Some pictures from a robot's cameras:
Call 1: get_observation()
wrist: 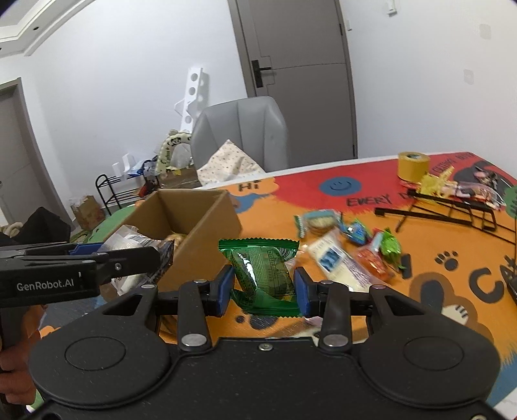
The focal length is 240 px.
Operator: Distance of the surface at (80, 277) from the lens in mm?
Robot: roughly 95 mm
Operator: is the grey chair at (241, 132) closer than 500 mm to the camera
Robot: no
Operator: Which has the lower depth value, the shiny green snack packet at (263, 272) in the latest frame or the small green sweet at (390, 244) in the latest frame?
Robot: the shiny green snack packet
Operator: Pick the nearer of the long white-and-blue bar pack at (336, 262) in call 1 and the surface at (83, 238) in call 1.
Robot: the long white-and-blue bar pack at (336, 262) in call 1
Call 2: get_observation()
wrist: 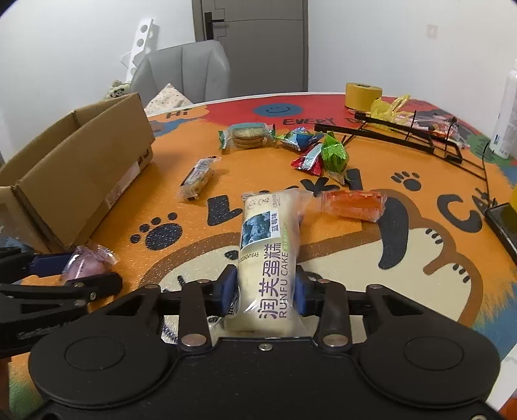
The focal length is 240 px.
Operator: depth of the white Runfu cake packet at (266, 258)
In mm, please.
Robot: roughly 130 mm
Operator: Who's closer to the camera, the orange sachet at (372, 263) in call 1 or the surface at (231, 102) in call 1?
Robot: the orange sachet at (372, 263) in call 1
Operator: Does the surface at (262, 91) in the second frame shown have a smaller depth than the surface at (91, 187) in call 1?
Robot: yes
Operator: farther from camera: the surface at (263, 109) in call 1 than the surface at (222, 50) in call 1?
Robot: no
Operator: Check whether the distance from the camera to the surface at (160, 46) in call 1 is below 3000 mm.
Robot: yes
